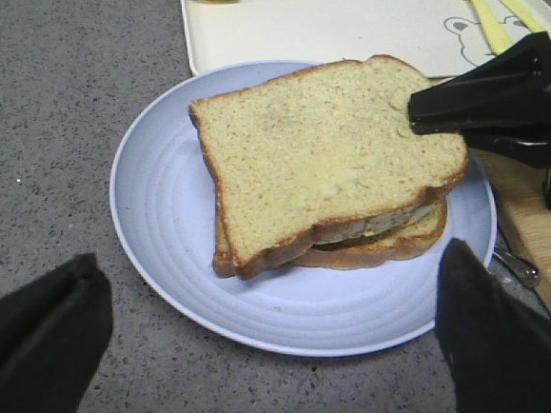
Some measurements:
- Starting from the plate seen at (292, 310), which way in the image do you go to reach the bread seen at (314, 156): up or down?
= up
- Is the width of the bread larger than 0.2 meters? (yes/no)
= no
